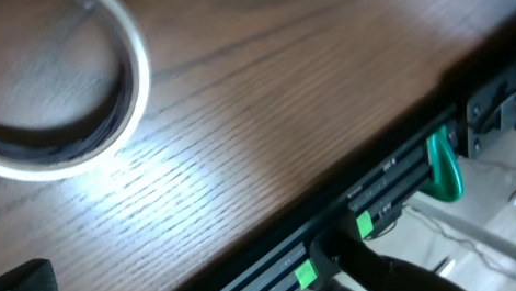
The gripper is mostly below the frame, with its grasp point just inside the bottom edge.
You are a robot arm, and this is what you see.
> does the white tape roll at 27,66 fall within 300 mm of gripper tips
Yes
